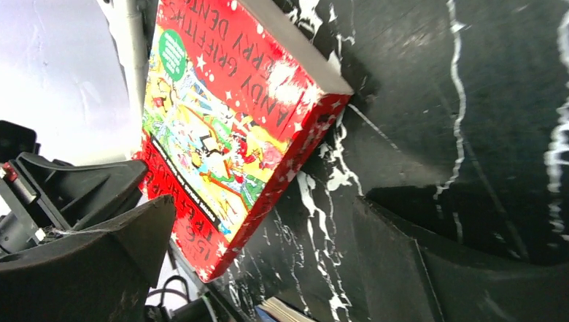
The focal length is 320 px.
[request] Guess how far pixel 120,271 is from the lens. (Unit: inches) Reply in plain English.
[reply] About 3.8 inches from the camera.
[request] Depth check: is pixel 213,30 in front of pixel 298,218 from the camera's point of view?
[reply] yes
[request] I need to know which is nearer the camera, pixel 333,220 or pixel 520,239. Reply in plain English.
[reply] Pixel 520,239 is in front.
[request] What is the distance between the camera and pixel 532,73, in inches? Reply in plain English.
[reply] 3.3 inches or so.
